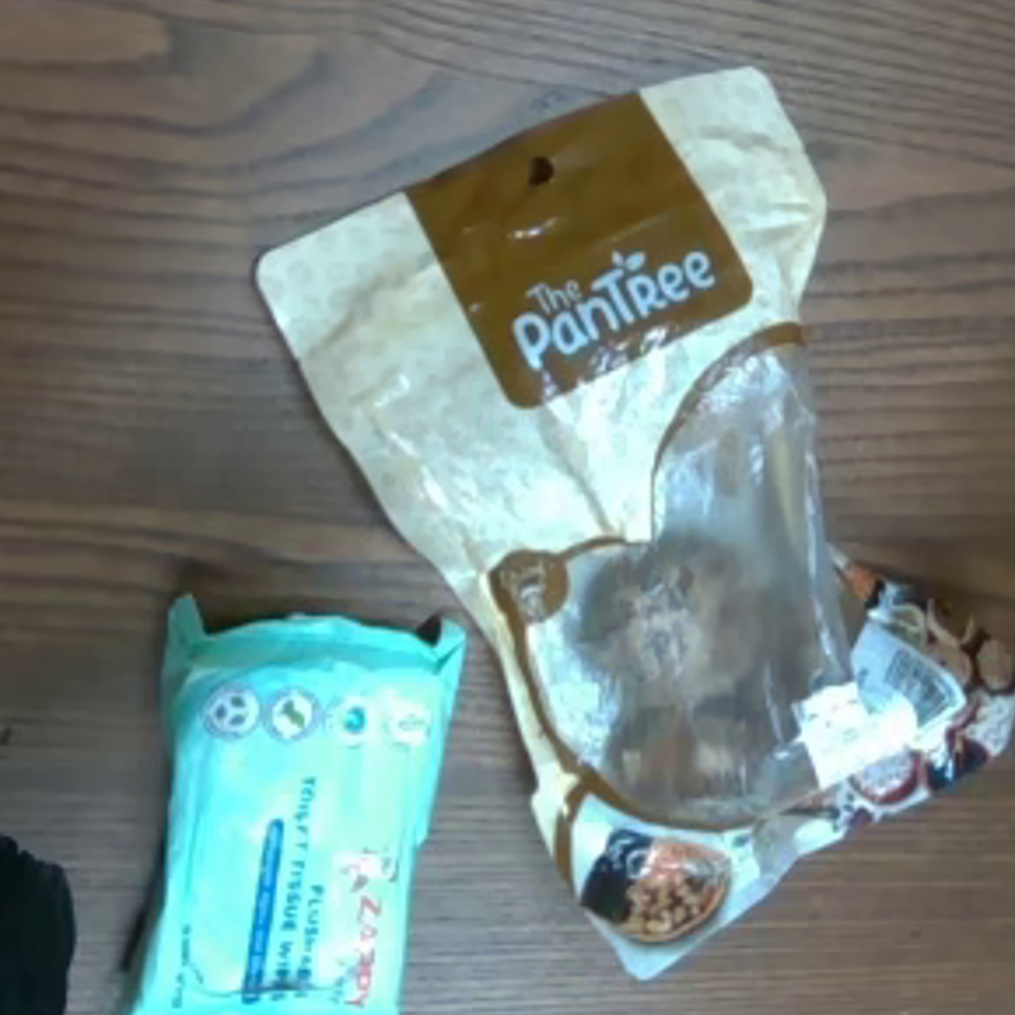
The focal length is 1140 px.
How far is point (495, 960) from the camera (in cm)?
34.3
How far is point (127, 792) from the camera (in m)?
0.30
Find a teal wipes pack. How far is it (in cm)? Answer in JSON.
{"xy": [309, 698], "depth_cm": 29.3}
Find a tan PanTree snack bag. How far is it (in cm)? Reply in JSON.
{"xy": [533, 313], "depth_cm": 28.5}
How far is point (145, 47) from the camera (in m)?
0.28
